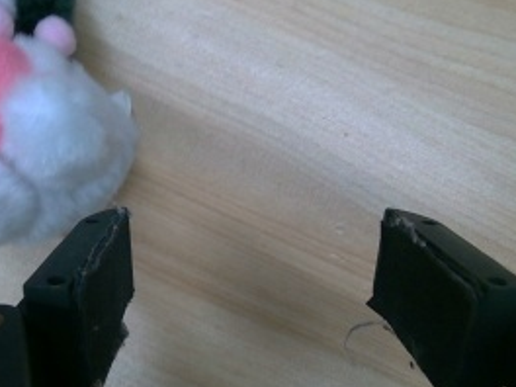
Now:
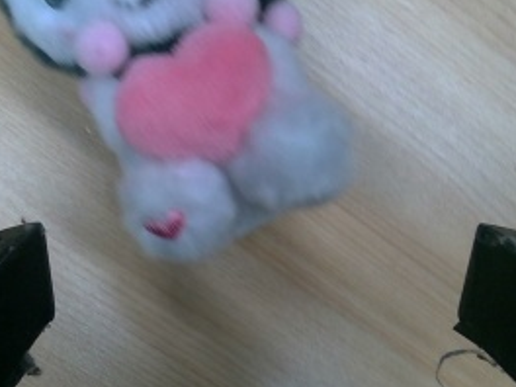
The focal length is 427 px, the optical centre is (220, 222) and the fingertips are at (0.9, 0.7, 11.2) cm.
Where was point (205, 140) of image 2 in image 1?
out of view
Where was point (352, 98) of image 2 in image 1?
[178, 101]
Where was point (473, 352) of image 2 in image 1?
[378, 323]
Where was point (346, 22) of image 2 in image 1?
[159, 38]
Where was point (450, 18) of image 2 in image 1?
[248, 18]
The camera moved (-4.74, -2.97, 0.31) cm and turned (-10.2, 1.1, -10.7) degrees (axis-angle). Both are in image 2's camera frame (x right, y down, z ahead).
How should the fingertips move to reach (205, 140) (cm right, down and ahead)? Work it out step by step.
In image 1: out of view, so can't triangulate
Depth by eye ≈ 8.0 cm
Right of the camera = (x - centre x) * depth / focal length = (205 - 220) * 8.0 / 427 = -0.3 cm
Down from the camera = (y - centre y) * depth / focal length = (140 - 222) * 8.0 / 427 = -1.5 cm
From the fingertips = (right, down, depth) - fingertips = (-0.3, -1.5, 8.0) - (0.9, 0.7, 11.2) = (-1.2, -2.2, -3.2) cm
Is that point where the fingertips would close? no
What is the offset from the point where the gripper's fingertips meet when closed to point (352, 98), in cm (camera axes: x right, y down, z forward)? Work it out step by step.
In image 1: (178, 101)
Lens distortion: small
With the camera's turn undone = (178, 101) rotated by (10.2, -1.1, 10.7) degrees = (199, 7)
Disparity in x = 199 - 352 = -153 px
Pixels from centre = 199 - 220 = -21 px
Depth = (focal length * move right - pixels from centre * move ahead) / disparity = (427 * (-4.74) - (-21) * 0.31) / (-153) = (-2023.98 - (-6.51)) / (-153) = -2017.47 / (-153) = 13.2 cm
Right of the camera = (x - centre x) * depth / focal length = (352 - 220) * 13.2 / 427 = 4.1 cm
Down from the camera = (y - centre y) * depth / focal length = (98 - 222) * 13.2 / 427 = -3.8 cm
From the fingertips = (right, down, depth) - fingertips = (4.1, -3.8, 13.2) - (0.9, 0.7, 11.2) = (3.2, -4.5, 2.0) cm
Is that point where the fingertips would close? no
